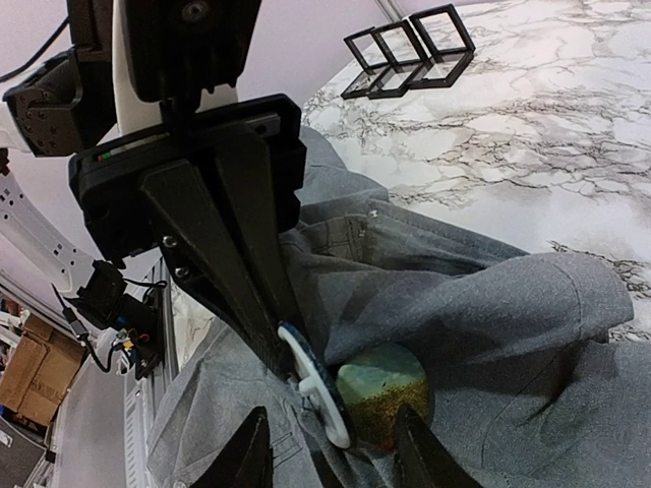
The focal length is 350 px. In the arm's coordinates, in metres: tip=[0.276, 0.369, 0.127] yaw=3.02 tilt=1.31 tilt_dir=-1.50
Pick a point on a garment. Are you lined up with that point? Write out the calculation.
Garment: pixel (536, 401)
Where the gripper would land, going straight down: (331, 421)
Offset right in the image ≈ 0.053 m
Offset up in the image ≈ 0.011 m
Image right, in the arm's axes = (cos(yaw), sin(yaw)) = (cos(3.02), sin(3.02)) = (-0.993, 0.121)
Image up, in the arm's axes = (-sin(yaw), cos(yaw)) = (-0.121, -0.993)
Move = offset right · image right + offset up · image up = 0.053 · (-0.993, 0.121) + 0.011 · (-0.121, -0.993) = (-0.054, -0.005) m
Goal = tip + move = (0.276, 0.369) + (-0.054, -0.005) = (0.222, 0.364) m
Length of the move = √((-0.054)² + (-0.005)²) = 0.054 m
Lined up (within 0.02 m)? 0.054 ≥ 0.02, so no
